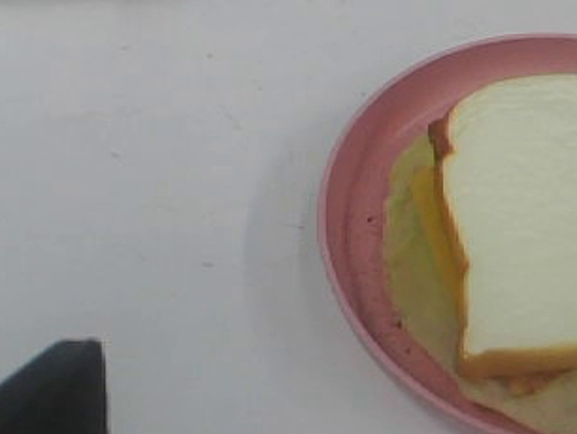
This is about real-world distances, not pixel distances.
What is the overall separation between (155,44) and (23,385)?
0.42 m

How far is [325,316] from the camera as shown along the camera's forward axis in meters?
0.40

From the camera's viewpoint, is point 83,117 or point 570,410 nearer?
point 570,410

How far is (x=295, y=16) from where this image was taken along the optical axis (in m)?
0.52

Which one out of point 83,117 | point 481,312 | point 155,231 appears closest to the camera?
point 481,312

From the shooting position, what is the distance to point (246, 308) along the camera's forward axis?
40.8 cm

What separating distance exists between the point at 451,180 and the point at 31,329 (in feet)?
0.62

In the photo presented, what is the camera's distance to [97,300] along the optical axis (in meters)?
0.42

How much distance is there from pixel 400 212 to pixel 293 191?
0.204 ft

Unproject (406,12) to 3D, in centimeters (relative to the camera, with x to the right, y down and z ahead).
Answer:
(6.4, -11.2, 50.8)

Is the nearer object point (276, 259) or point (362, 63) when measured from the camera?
point (276, 259)

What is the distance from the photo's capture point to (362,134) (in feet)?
1.40

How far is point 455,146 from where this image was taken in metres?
0.38

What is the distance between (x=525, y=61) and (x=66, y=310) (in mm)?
237

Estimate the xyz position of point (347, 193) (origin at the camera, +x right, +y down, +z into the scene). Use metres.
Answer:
(0.026, -0.011, 0.420)

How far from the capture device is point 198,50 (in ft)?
1.66

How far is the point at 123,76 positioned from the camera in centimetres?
50.1
